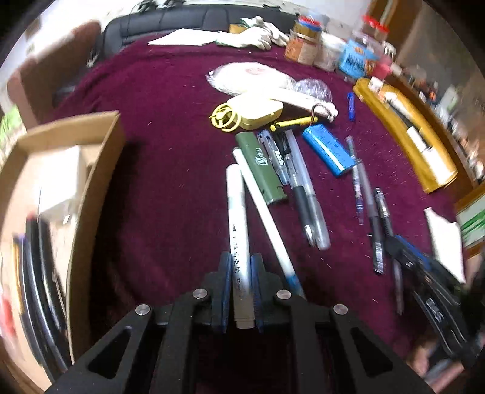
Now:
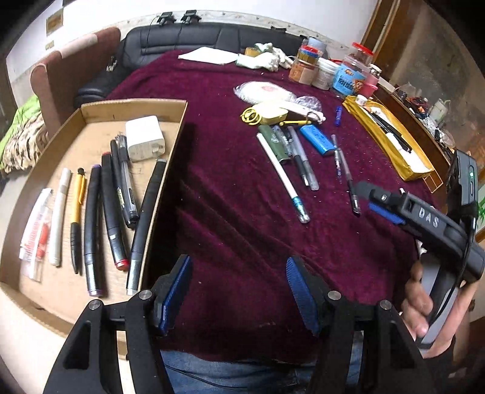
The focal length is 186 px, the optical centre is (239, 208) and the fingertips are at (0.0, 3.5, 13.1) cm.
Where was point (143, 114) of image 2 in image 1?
[73, 140]
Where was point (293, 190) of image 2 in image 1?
[288, 260]
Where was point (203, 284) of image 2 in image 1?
out of view
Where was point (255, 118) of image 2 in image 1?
[232, 121]
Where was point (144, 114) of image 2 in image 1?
[74, 139]
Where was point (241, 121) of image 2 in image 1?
[212, 126]
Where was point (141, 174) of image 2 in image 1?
[65, 247]
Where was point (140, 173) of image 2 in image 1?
[64, 245]
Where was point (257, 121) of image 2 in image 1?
[235, 125]
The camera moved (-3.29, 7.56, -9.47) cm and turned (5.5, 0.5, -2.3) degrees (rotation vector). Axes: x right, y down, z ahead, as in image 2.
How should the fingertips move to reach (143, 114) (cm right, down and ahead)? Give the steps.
In image 1: (73, 140)
Lens distortion: too large to triangulate
Estimated depth ≈ 23.2 cm
Right of the camera ≈ -14.8 cm
Down from the camera ≈ -14.5 cm
Offset = (right, down, depth) − fingertips = (-14.8, -14.5, 23.2) − (0.0, 3.5, 13.1) = (-14.8, -18.0, 10.1) cm
Between the fingers? no
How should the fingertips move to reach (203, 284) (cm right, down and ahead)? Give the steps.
In image 1: out of view, so can't triangulate
Estimated depth ≈ 15.1 cm
Right of the camera ≈ -3.1 cm
Down from the camera ≈ 6.6 cm
Offset = (right, down, depth) − fingertips = (-3.1, 6.6, 15.1) − (0.0, 3.5, 13.1) = (-3.1, 3.1, 2.0) cm
Between the fingers? no
